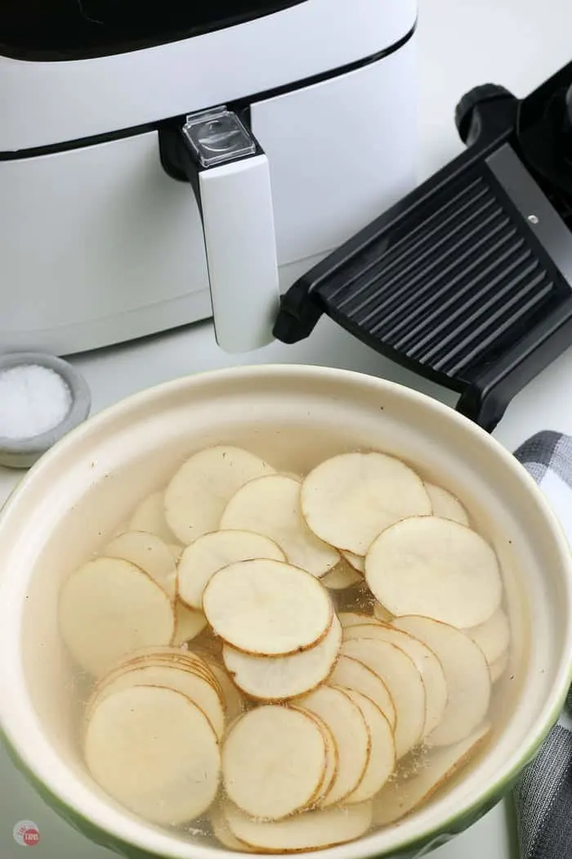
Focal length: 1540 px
Query: Camera-to-black plastic knob range?
1. 92.6 cm 2. 43.7 cm
Result: 1. 92.6 cm
Query: From the image, estimate how long the potato slice at (301,828) really is.
1. 5.6 cm 2. 3.8 cm 3. 1.7 cm 4. 2.5 cm
Result: 1. 5.6 cm
Query: Whats the length of the black plastic knob
1. 3.5 cm 2. 2.0 cm 3. 6.2 cm
Result: 1. 3.5 cm
Query: how far away is the potato slice at (301,828) from the black plastic knob at (473,103)
1. 69.8 cm 2. 101.3 cm 3. 48.1 cm 4. 33.2 cm
Result: 3. 48.1 cm
